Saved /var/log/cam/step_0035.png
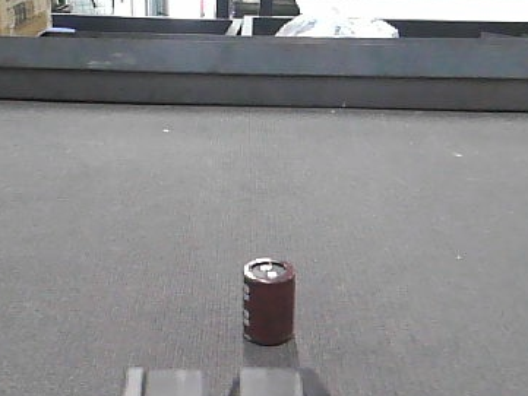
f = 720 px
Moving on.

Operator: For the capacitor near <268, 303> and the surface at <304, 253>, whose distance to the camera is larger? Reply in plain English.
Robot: Given the capacitor near <268, 303> and the surface at <304, 253>, the farther one from the lens is the surface at <304, 253>.
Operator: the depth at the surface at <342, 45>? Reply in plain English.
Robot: The depth of the surface at <342, 45> is 34.2 in.
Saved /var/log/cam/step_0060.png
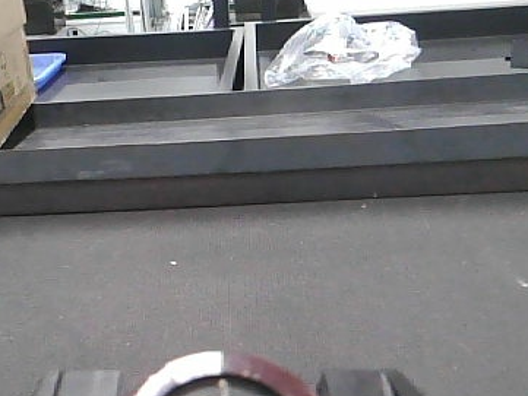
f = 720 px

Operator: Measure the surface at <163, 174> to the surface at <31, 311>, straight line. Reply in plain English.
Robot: The surface at <163, 174> and the surface at <31, 311> are 8.4 in apart.
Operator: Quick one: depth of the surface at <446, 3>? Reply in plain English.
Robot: The range from the camera to the surface at <446, 3> is 70.7 in.
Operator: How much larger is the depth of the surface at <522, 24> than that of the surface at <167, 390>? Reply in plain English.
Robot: The extra depth of the surface at <522, 24> over the surface at <167, 390> is 63.7 in.
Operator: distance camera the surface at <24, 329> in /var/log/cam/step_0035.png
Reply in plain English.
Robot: The surface at <24, 329> in /var/log/cam/step_0035.png has a depth from the camera of 16.4 in.
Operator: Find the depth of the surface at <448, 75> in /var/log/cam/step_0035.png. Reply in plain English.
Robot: The surface at <448, 75> in /var/log/cam/step_0035.png is at a depth of 34.8 in.
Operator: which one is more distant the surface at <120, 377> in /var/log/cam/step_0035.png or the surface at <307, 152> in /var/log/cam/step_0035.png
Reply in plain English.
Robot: When the surface at <120, 377> in /var/log/cam/step_0035.png and the surface at <307, 152> in /var/log/cam/step_0035.png are compared by camera distance, the farther is the surface at <307, 152> in /var/log/cam/step_0035.png.
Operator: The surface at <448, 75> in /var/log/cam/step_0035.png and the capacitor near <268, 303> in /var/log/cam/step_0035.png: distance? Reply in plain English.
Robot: Measured point to point, the surface at <448, 75> in /var/log/cam/step_0035.png and the capacitor near <268, 303> in /var/log/cam/step_0035.png are 22.5 in apart.
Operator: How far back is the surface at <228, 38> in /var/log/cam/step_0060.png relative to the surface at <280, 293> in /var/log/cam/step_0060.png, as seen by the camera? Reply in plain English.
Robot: Along the optical axis, the surface at <228, 38> in /var/log/cam/step_0060.png is offset behind the surface at <280, 293> in /var/log/cam/step_0060.png by 40.2 in.
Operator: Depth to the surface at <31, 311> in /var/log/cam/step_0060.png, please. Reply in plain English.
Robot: The range from the camera to the surface at <31, 311> in /var/log/cam/step_0060.png is 24.1 in.
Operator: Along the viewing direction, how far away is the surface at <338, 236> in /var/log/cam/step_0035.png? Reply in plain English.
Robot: The surface at <338, 236> in /var/log/cam/step_0035.png sits 21.8 in from the camera.
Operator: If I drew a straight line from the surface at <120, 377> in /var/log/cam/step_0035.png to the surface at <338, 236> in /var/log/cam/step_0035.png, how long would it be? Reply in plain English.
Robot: The straight-line distance between the surface at <120, 377> in /var/log/cam/step_0035.png and the surface at <338, 236> in /var/log/cam/step_0035.png is 9.1 in.
